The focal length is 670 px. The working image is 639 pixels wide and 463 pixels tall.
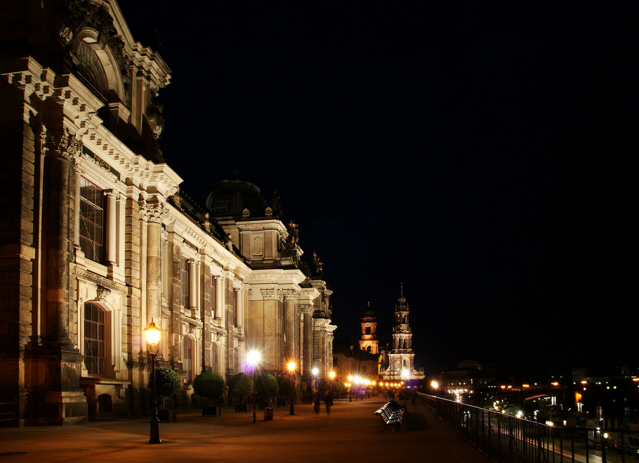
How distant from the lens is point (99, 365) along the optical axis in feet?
97.7

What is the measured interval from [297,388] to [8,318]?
155 ft

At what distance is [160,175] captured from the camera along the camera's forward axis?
34062 millimetres

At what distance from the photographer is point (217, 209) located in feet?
222

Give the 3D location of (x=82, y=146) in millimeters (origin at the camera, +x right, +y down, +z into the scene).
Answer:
(-9826, -3527, 27969)

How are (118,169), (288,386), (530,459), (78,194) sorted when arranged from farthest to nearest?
(288,386)
(118,169)
(78,194)
(530,459)

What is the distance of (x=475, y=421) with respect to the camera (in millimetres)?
16828

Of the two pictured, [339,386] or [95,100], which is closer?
[95,100]

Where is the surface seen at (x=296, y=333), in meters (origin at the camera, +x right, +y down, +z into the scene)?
(-2.38, 10.72, 70.75)

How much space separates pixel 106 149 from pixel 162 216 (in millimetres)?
5465

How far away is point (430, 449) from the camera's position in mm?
16547

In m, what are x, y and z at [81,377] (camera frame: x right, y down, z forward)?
(-9.56, 5.85, 27.12)

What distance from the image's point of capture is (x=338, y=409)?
47.2 metres

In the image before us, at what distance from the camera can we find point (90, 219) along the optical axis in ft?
98.5

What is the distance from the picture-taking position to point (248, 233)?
65562mm

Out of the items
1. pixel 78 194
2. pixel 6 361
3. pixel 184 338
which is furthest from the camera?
pixel 184 338

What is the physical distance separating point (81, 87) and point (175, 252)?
16353 millimetres

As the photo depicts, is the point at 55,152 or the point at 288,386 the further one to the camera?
the point at 288,386

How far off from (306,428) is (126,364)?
34.6ft

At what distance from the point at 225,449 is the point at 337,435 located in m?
5.72

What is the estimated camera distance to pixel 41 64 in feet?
81.8

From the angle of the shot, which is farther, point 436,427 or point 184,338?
point 184,338

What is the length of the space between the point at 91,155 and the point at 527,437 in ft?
79.3
